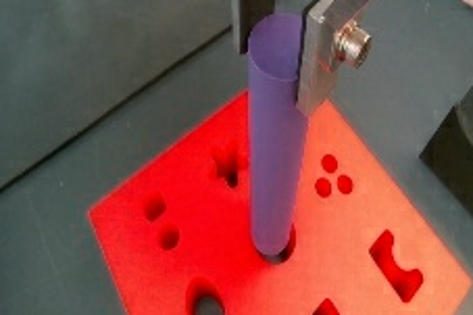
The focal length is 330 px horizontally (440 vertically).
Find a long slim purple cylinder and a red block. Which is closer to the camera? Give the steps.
Long slim purple cylinder: pixel (278, 130), depth: about 15.6 cm
Red block: pixel (363, 291), depth: about 25.8 cm
Depths: 15.6 < 25.8
Answer: long slim purple cylinder
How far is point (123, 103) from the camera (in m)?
0.38
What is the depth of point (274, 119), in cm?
15.2
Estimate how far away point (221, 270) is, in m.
0.26
